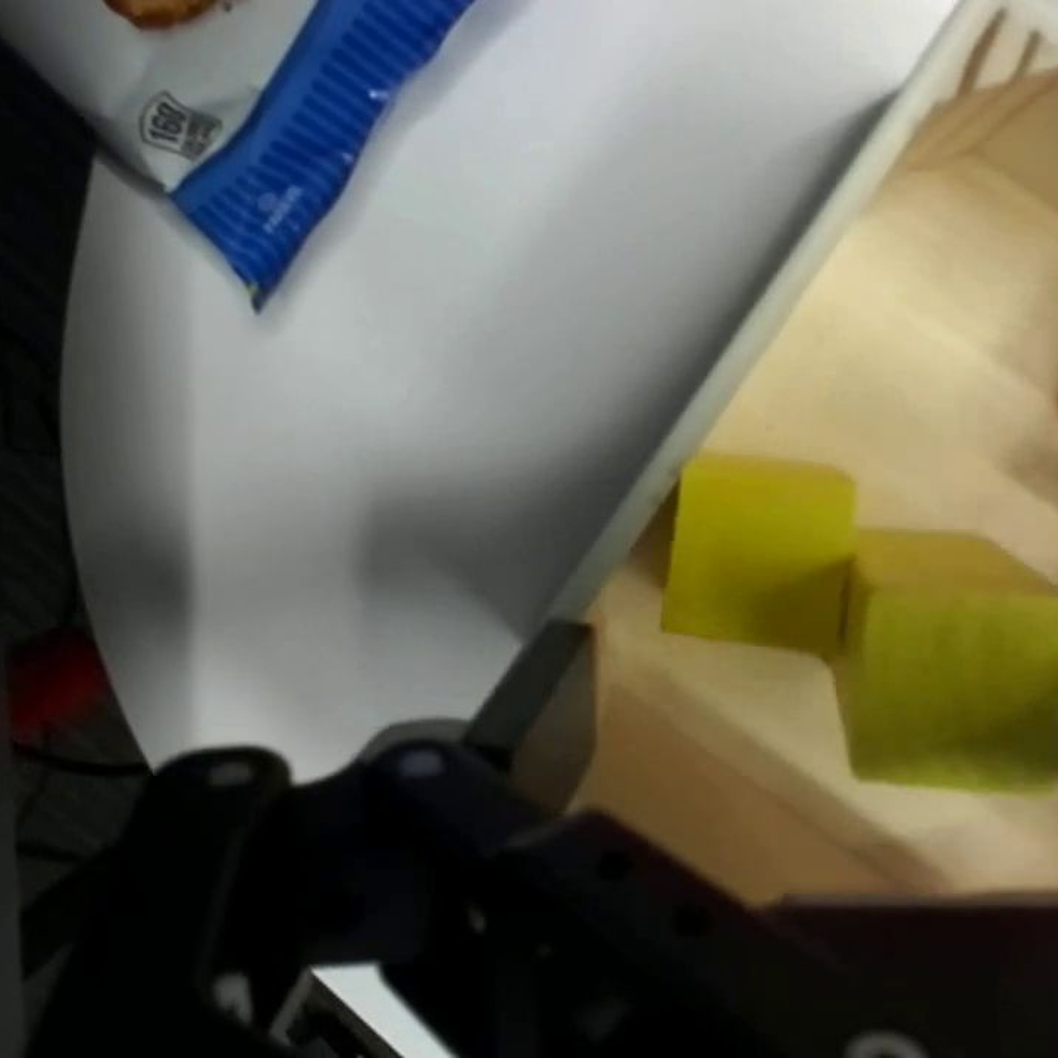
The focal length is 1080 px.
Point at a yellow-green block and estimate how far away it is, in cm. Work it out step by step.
Pixel: (767, 509)
Endpoints: (748, 642), (774, 460)
Span in the image = sqrt((774 - 748)^2 + (642 - 460)^2) = 184 px
Physical span: about 3.0 cm
Depth = focal length * physical span / span in the image = 1080 * 3.0 / 184 = 17.6 cm
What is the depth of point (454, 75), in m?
0.202
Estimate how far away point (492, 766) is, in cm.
12.2
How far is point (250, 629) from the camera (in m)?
0.225
